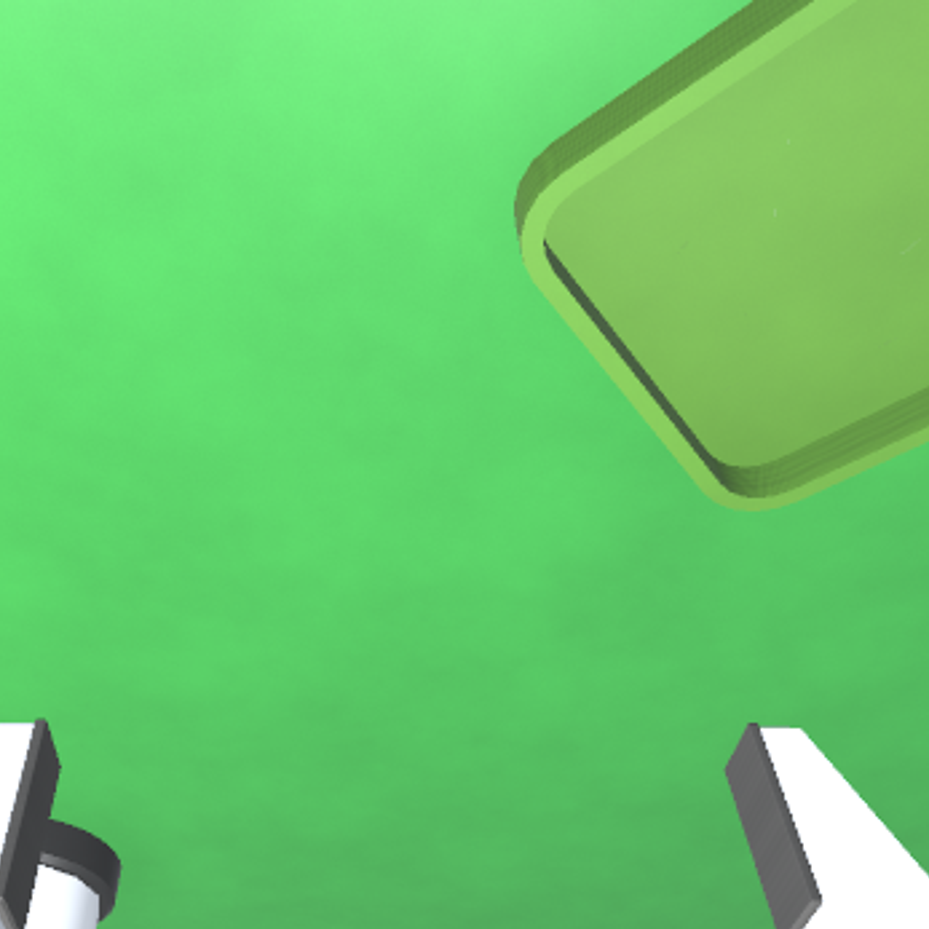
How far must the end effector move forward until its tips are level with point column 692, row 376?
a: 6.2 in b: 3.1 in
a
Which one is closer to the fingertips here, point column 247, row 81 or the tray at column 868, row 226?
a: point column 247, row 81 b: the tray
a
Tell me whether point column 692, row 376 is left or right of the end effector.
a: right b: left
a
